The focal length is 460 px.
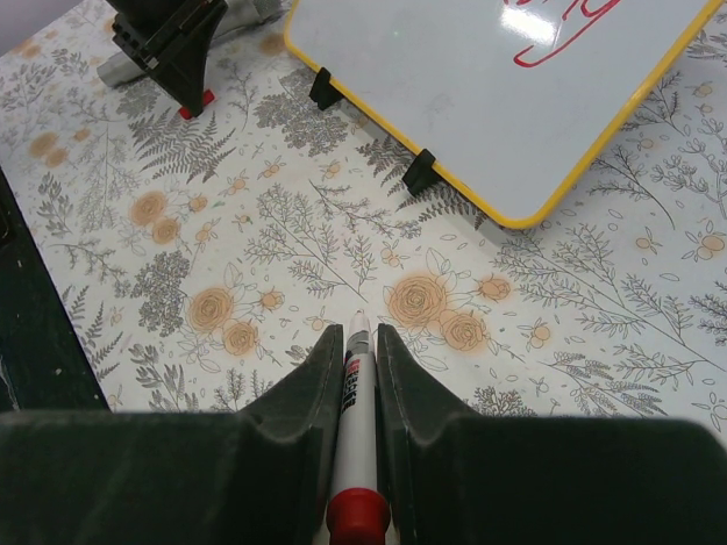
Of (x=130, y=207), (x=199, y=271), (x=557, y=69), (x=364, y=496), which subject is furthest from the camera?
(x=130, y=207)

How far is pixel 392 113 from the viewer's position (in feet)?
1.247

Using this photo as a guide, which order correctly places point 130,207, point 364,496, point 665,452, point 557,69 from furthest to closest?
point 130,207
point 557,69
point 364,496
point 665,452

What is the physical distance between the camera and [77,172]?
19.93 inches

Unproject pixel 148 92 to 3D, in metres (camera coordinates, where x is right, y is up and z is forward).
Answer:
(-0.255, 0.214, 0.542)

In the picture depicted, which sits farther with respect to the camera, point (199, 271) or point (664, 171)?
point (199, 271)

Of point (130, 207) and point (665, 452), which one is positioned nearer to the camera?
point (665, 452)

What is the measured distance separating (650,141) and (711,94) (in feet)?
0.210

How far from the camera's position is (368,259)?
363 mm

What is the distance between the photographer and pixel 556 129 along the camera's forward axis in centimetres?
29.4

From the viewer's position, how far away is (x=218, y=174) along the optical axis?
0.449 metres

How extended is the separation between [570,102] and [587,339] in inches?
6.02

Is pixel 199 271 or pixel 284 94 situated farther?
pixel 284 94

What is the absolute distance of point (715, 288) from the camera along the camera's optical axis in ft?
0.952

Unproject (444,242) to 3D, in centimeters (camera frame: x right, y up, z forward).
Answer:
(6.3, 2.3, 35.4)

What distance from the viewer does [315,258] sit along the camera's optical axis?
14.80 inches

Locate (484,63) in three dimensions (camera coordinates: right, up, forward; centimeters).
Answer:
(8.7, 15.1, 32.8)

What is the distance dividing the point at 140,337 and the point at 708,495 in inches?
16.27

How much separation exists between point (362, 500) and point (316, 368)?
0.037 m

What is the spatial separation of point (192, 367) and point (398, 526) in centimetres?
32.6

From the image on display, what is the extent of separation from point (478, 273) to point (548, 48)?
0.157m

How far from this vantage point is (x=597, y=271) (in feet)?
1.032

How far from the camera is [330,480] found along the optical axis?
85mm
